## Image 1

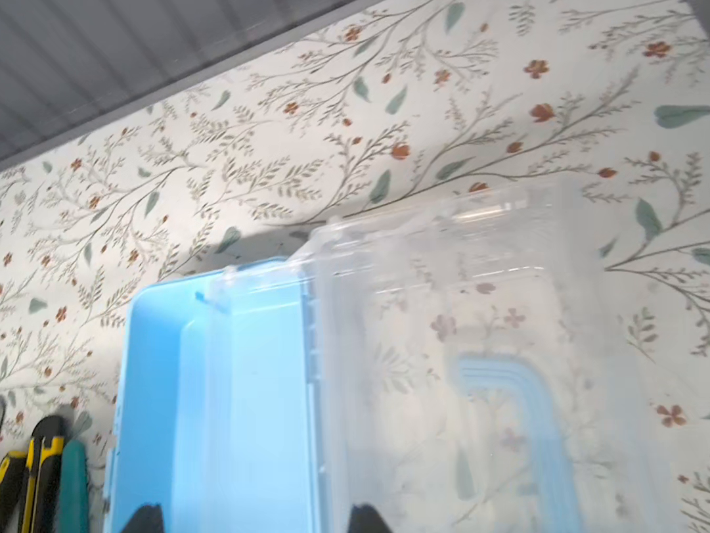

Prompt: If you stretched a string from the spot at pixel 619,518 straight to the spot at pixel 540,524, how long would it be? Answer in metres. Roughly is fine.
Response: approximately 0.04 m

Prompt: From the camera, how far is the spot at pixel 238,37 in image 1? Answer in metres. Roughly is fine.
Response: approximately 0.51 m

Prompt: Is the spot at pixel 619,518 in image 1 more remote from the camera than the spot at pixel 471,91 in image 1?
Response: no

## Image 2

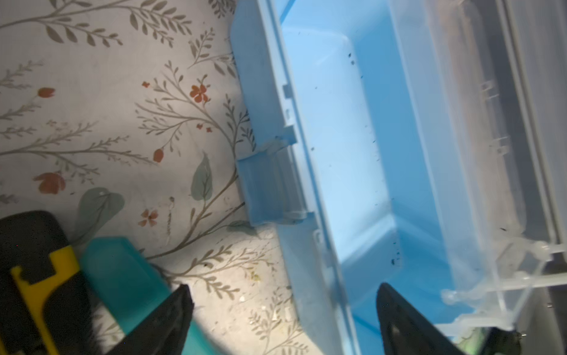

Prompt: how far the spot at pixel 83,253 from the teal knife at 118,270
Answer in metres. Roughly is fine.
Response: approximately 0.02 m

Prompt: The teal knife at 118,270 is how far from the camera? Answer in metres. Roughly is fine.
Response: approximately 0.11 m

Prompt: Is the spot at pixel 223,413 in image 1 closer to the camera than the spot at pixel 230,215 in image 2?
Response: no

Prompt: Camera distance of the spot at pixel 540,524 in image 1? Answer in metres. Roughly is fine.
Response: approximately 0.29 m

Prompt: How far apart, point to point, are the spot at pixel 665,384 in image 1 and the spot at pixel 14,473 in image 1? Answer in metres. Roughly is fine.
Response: approximately 0.52 m

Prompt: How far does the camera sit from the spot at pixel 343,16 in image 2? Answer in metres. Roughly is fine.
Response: approximately 0.19 m

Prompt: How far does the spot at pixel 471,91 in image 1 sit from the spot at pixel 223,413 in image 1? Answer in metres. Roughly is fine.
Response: approximately 0.33 m

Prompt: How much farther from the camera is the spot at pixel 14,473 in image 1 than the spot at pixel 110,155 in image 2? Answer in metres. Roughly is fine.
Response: 0.24 m

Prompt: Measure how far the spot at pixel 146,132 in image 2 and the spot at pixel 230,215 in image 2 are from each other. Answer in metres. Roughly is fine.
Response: approximately 0.08 m

